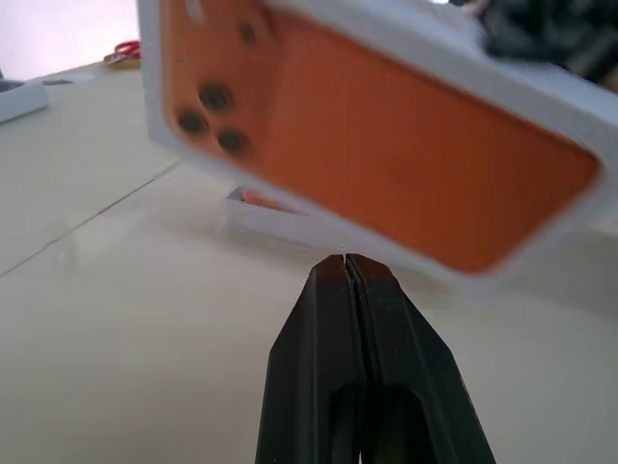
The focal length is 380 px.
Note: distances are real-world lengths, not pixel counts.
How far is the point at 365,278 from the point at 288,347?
0.84 inches

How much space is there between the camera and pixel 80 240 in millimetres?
256

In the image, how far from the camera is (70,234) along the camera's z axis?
0.262 m

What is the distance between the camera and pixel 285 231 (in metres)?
0.260

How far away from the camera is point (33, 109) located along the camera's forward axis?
45.8 centimetres

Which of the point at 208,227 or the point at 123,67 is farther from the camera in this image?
the point at 123,67

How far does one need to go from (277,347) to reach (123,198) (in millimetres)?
280

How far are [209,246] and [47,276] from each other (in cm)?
9.6

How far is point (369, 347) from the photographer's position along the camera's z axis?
6.2cm

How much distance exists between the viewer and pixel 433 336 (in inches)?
2.57

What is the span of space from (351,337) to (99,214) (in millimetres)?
276

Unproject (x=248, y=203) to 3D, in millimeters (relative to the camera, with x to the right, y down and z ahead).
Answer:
(-41, -21, 261)

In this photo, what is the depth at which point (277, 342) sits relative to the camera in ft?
0.229

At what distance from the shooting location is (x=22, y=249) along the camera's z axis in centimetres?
24.8

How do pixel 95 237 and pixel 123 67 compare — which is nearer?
pixel 95 237

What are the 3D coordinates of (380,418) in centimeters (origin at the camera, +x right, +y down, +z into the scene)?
(1.1, 2.9, 5.9)

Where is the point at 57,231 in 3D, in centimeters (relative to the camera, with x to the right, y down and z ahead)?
(-17.6, -0.2, 26.4)

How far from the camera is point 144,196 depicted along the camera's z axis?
0.993 feet
